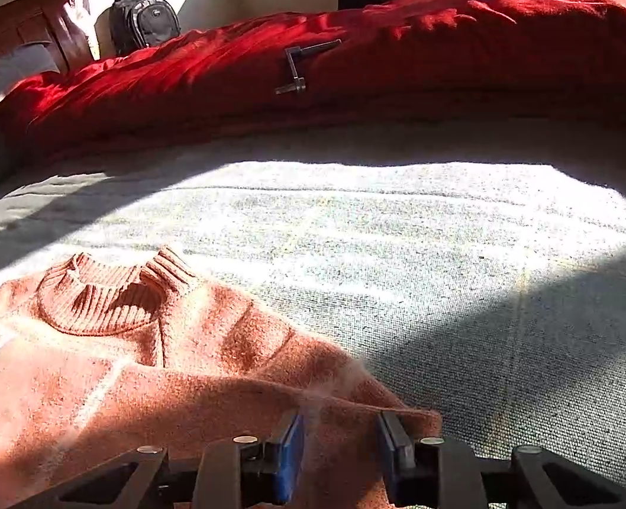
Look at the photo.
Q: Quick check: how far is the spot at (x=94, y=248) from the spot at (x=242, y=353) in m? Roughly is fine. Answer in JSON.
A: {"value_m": 0.28}
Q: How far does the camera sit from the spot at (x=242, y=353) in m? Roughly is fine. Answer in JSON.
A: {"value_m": 0.22}
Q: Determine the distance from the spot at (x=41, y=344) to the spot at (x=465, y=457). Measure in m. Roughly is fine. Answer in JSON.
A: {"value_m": 0.30}
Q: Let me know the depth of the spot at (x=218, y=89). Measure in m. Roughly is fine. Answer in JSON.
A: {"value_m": 0.60}
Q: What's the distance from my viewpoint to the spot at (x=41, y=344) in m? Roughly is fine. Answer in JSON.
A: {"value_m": 0.27}
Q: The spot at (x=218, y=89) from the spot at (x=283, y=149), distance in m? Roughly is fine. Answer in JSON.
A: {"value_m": 0.20}
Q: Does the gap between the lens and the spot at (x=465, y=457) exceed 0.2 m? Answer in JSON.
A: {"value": false}
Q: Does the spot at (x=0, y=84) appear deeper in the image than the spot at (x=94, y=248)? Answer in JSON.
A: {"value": true}
